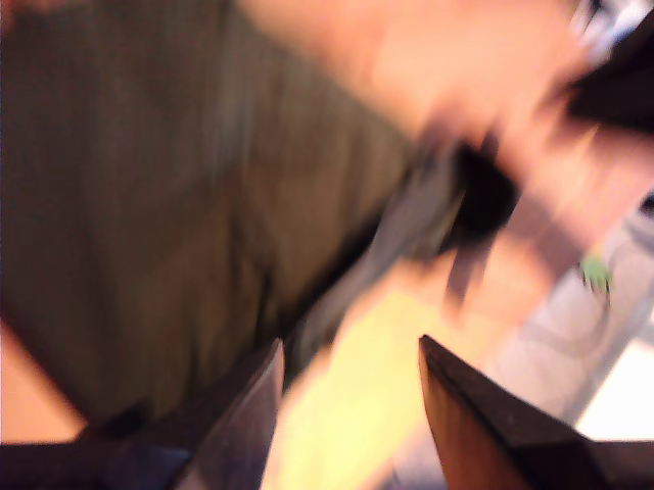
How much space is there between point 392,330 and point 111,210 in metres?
0.168

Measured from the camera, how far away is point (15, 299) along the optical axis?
189 mm

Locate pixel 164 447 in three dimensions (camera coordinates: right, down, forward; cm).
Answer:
(-2.5, 2.8, 6.8)

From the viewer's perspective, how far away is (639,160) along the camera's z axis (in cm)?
51.9

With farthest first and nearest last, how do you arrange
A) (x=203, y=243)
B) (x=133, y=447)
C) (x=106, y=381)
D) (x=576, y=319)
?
(x=576, y=319), (x=203, y=243), (x=106, y=381), (x=133, y=447)

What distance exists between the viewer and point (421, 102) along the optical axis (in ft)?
1.154

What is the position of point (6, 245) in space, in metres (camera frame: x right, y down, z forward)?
(-0.137, -0.004, 0.192)

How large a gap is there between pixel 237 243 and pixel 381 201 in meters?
0.106

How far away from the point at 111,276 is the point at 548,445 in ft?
0.641

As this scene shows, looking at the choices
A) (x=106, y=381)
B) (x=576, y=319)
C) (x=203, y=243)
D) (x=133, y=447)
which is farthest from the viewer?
(x=576, y=319)

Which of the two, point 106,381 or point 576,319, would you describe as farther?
point 576,319

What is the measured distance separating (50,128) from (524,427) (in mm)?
227

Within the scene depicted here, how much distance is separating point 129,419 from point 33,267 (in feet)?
0.247

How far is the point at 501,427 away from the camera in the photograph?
0.082 metres

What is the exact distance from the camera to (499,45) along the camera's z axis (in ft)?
1.403

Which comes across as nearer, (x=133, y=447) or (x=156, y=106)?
(x=133, y=447)

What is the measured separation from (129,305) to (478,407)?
0.560 feet

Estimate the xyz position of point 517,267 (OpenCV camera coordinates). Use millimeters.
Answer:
(139, 11, 360)

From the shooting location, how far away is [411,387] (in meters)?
0.278

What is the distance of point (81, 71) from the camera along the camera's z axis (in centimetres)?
22.4

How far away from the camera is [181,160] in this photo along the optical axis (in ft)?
0.782

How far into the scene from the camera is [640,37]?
0.895ft

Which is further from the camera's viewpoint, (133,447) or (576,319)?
(576,319)
